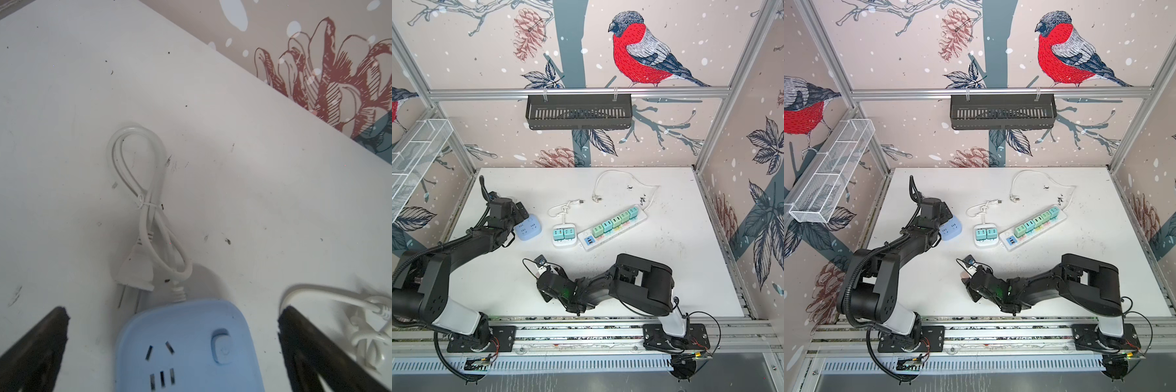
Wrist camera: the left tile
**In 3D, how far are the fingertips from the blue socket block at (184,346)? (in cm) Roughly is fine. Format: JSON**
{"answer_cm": 7}

